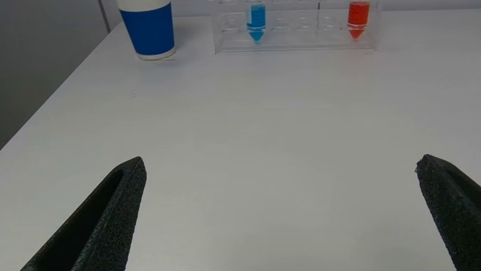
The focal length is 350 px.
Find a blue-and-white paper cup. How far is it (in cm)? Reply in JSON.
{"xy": [144, 28], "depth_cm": 46.8}
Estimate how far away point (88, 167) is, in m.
0.33
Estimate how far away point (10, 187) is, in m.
0.32
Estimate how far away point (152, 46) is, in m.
0.49
